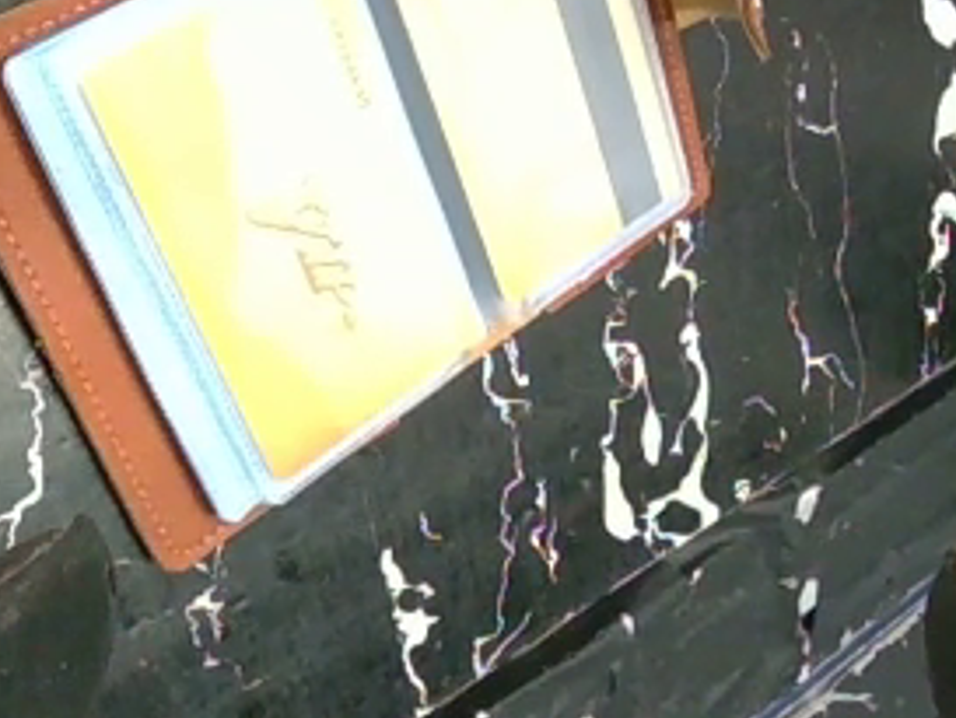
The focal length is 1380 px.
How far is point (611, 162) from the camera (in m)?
0.299
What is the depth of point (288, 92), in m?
0.245
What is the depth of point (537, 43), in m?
0.279
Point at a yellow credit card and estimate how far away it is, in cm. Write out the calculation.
Location: (267, 162)
Edge pixels: (201, 4), (401, 409)
Size in the image = sqrt((401 - 201)**2 + (409 - 4)**2) = 452 px
True size ~ 8.7 cm
Distance from the camera = focal length * true size / size in the image = 1380 * 8.7 / 452 = 26.6 cm
